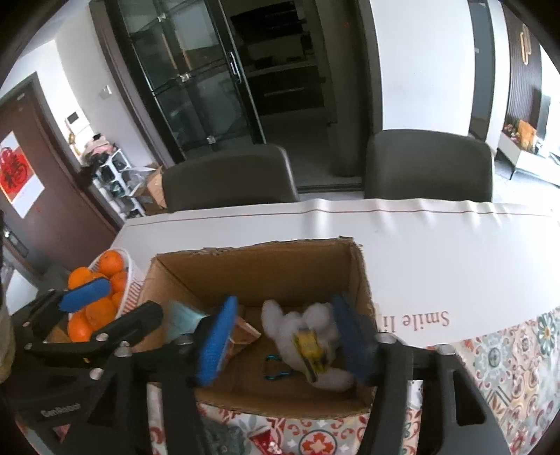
Looking through the camera, the yellow Minion toy @ [310, 350] is about 0.20 m away.
Between the white plush @ [298, 326] and the spot at pixel [462, 232], the lens is nearest to the white plush @ [298, 326].
The distance between the lens and the open cardboard box @ [259, 266] is 0.23 m.
Taking depth into account, the yellow Minion toy @ [310, 350] and the spot at pixel [281, 425] are 0.13 m apart.
The depth of the spot at pixel [281, 425] is 0.21 m.
The camera sees the spot at pixel [302, 138] at a depth of 2.17 m.
